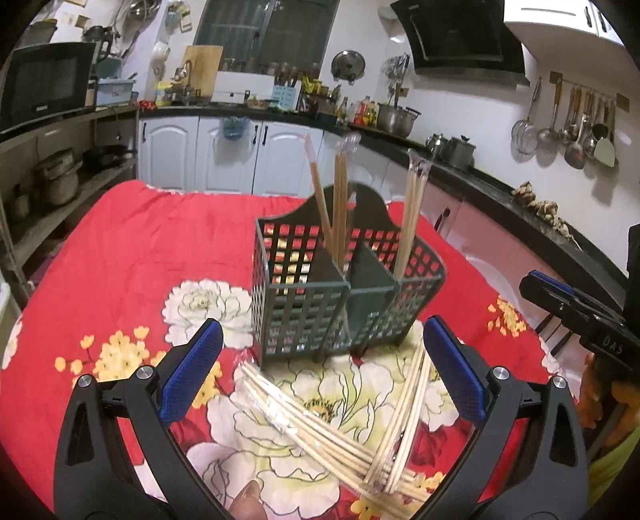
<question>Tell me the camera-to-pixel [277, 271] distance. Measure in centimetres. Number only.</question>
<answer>24.3</answer>
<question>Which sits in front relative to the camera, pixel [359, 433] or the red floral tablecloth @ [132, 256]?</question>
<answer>pixel [359, 433]</answer>
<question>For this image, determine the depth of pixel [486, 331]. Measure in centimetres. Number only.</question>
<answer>30.7</answer>
